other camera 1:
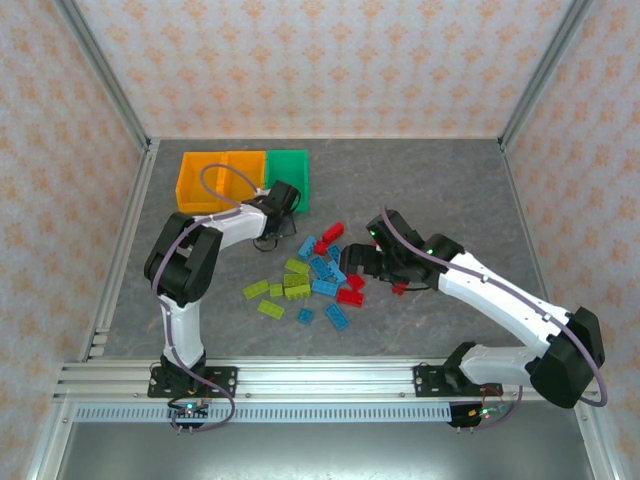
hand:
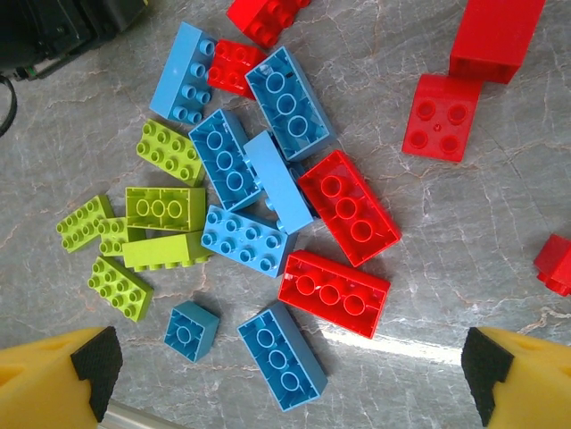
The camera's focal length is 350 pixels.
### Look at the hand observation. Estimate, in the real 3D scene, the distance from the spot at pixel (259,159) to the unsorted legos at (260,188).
0.02 meters

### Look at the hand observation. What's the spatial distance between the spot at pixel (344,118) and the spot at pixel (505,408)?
0.18 meters

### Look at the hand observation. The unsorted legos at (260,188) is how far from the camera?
0.22 meters

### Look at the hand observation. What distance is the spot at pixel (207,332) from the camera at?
0.26 meters

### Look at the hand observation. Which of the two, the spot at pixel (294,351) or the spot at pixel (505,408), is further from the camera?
The spot at pixel (294,351)

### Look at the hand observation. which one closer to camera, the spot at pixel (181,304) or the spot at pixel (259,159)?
The spot at pixel (259,159)

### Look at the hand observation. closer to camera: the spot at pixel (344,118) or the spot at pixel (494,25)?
The spot at pixel (494,25)

